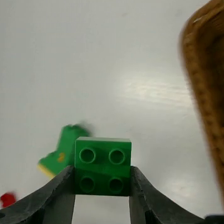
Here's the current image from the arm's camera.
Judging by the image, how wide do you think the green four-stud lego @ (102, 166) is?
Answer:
approximately 31 mm
